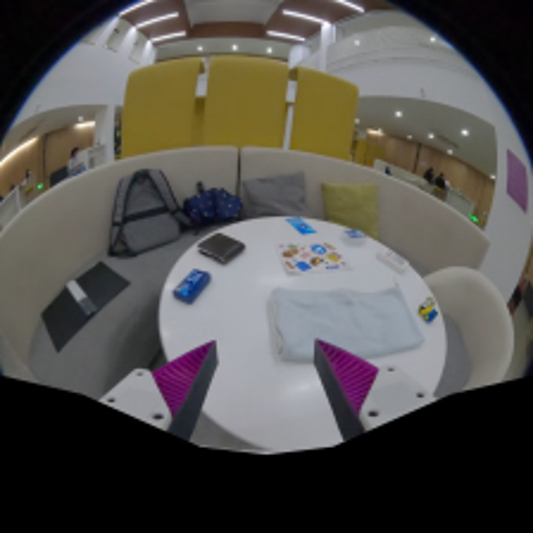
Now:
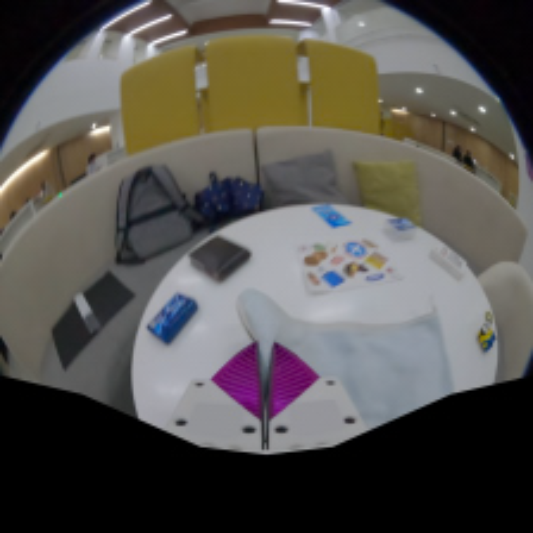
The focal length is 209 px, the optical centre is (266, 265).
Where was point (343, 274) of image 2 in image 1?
[310, 264]
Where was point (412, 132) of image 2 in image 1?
[385, 153]
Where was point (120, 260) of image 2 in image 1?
[112, 253]
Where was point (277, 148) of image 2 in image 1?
[257, 166]
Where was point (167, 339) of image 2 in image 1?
[190, 300]
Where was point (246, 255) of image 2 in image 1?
[241, 247]
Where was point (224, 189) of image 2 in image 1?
[210, 198]
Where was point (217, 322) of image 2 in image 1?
[226, 289]
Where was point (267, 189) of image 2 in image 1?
[245, 201]
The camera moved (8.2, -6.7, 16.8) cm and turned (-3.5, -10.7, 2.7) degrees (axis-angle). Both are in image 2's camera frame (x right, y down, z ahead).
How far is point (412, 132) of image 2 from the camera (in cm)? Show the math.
Match in image 1: (385, 153)
Lens distortion: too large to triangulate
Depth by eye ≈ 460.7 cm
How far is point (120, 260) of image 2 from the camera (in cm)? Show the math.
Match in image 1: (112, 253)
Lens distortion: too large to triangulate
Depth by eye ≈ 84.7 cm
